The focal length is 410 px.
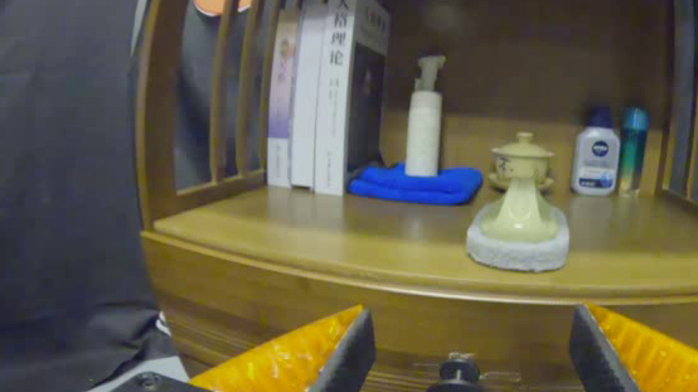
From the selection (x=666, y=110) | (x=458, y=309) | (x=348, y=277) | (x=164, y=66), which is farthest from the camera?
(x=666, y=110)

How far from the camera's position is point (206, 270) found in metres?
0.306

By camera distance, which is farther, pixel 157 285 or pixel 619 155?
pixel 619 155

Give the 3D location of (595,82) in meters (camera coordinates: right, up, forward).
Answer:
(0.351, 0.189, 0.488)

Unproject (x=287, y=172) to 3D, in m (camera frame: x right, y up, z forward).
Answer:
(-0.077, 0.032, 0.502)

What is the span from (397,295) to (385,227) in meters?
0.118

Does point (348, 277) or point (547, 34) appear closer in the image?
point (348, 277)

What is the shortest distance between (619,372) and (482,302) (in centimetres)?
15.0

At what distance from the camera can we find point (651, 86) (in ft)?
1.508

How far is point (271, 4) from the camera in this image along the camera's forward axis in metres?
0.447

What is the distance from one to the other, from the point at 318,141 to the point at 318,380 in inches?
15.63

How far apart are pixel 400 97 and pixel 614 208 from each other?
0.351m

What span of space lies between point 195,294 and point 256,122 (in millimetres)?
253

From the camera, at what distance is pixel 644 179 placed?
481 millimetres

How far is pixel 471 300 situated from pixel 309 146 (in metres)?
0.312

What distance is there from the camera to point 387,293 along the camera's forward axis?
25.4cm

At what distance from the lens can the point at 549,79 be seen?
510 mm

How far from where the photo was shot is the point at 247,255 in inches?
11.75

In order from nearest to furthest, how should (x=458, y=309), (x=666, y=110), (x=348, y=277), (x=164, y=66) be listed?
(x=458, y=309) < (x=348, y=277) < (x=164, y=66) < (x=666, y=110)

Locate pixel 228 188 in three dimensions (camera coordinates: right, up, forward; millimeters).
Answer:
(-139, 6, 447)

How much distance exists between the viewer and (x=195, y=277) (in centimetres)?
31.3

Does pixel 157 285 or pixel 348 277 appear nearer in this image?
pixel 348 277

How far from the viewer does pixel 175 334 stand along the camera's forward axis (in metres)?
0.346
